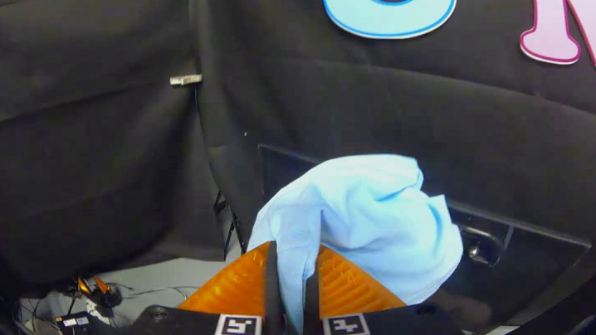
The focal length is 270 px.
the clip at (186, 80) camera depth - 80.1 centimetres.
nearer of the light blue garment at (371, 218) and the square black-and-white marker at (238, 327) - The square black-and-white marker.
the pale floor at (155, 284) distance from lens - 91.3 centimetres.
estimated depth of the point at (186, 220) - 103.8 centimetres.
